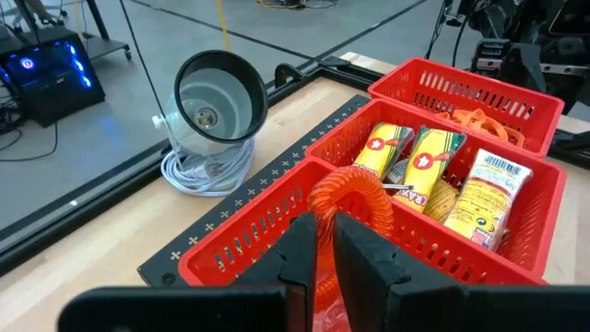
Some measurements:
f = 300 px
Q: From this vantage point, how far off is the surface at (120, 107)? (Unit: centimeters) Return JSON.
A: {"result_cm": 231.6}
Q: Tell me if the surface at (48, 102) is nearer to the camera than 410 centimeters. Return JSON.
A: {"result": true}
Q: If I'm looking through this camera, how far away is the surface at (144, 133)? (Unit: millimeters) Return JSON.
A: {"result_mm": 2071}
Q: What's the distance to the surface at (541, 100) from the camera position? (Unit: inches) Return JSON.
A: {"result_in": 11.2}
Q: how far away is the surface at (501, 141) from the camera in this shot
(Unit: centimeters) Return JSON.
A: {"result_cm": 23.2}
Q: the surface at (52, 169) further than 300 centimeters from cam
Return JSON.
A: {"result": false}
